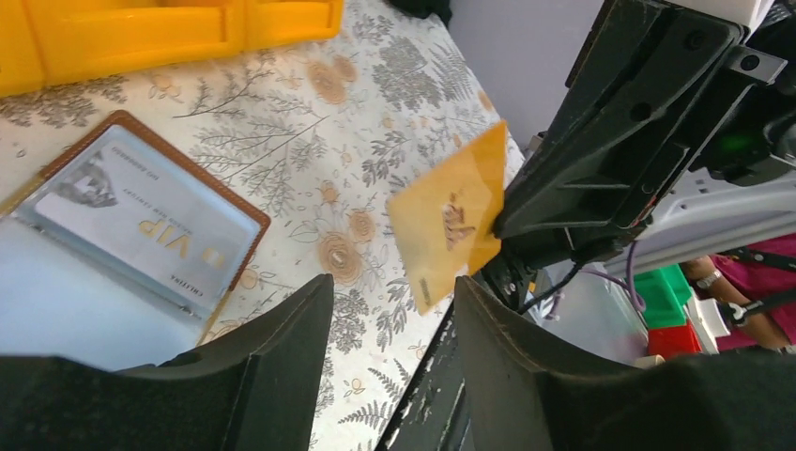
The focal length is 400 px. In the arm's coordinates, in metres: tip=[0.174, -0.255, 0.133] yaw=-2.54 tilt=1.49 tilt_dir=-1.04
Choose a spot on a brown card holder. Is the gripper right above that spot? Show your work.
Brown card holder: at (250, 210)
Where the gripper would land: (237, 352)
Offset right in the image ≈ -0.016 m (as if seen from straight overhead; perspective puts the point's pixel right of the landing spot)
Offset up in the image ≈ 0.085 m
Image right, in the arm's axes = (cos(yaw), sin(yaw)) = (cos(-2.54), sin(-2.54)) = (-0.824, -0.566)
Image up, in the arm's axes = (-sin(yaw), cos(yaw)) = (0.566, -0.824)
Move = offset right × image right + offset up × image up = -0.016 × (-0.824, -0.566) + 0.085 × (0.566, -0.824) = (0.061, -0.061) m
Goal = tip + move = (0.174, -0.255) + (0.061, -0.061) = (0.235, -0.316) m
Distance to move = √(0.061² + (-0.061)²) = 0.086 m
Lined up (within 0.02 m)? 0.086 ≥ 0.02, so no
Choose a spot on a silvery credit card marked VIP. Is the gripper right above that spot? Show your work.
Silvery credit card marked VIP: at (141, 224)
Where the gripper would land: (237, 352)
Offset right in the image ≈ -0.068 m
Offset up in the image ≈ 0.047 m
Image right, in the arm's axes = (cos(yaw), sin(yaw)) = (cos(-2.54), sin(-2.54)) = (-0.824, -0.566)
Image up, in the arm's axes = (-sin(yaw), cos(yaw)) = (0.566, -0.824)
Move = offset right × image right + offset up × image up = -0.068 × (-0.824, -0.566) + 0.047 × (0.566, -0.824) = (0.083, 0.000) m
Goal = tip + move = (0.174, -0.255) + (0.083, 0.000) = (0.257, -0.255) m
Distance to move = √(0.083² + 0.000²) = 0.083 m
Lined up (within 0.02 m)? 0.083 ≥ 0.02, so no
